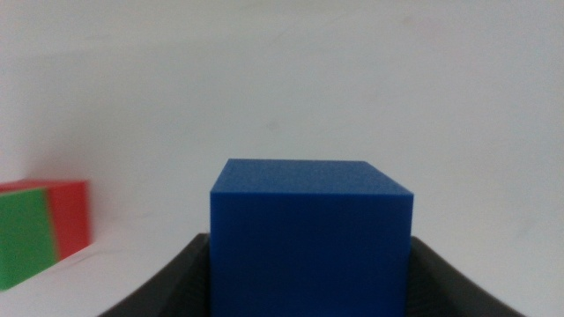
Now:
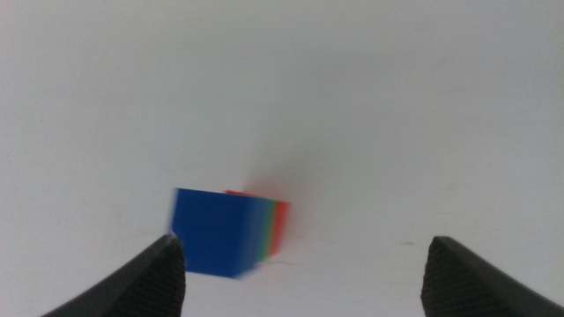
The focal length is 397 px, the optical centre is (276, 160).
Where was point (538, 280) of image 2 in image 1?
hidden
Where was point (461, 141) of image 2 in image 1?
[261, 74]
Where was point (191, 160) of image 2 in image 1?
out of view
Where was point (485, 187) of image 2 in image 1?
[295, 124]
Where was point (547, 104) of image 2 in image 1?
[348, 13]
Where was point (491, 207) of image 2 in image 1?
[304, 144]
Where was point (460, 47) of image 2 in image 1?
out of view
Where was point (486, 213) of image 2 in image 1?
[300, 152]
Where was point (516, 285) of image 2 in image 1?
on the gripper
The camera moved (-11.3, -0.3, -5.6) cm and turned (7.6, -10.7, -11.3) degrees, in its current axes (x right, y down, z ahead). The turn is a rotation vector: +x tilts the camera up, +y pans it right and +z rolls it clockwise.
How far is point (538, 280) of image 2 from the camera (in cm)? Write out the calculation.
Match in image 1: hidden, so can't triangulate
Depth by eye ≈ 33.8 cm
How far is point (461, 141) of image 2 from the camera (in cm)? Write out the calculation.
Match in image 1: (261, 74)
Lens distortion: small
With the camera's turn undone = (261, 74) rotated by (-7.6, 10.7, 11.3) degrees = (347, 133)
Disparity in x = 347 - 461 = -114 px
Pixels from centre = 347 - 276 = 71 px
Depth = (focal length * move right - pixels from centre * move ahead) / disparity = (397 * (-11.3) - 71 * (-5.6)) / (-114) = (-4486.1 - (-397.6)) / (-114) = -4088.5 / (-114) = 35.9 cm
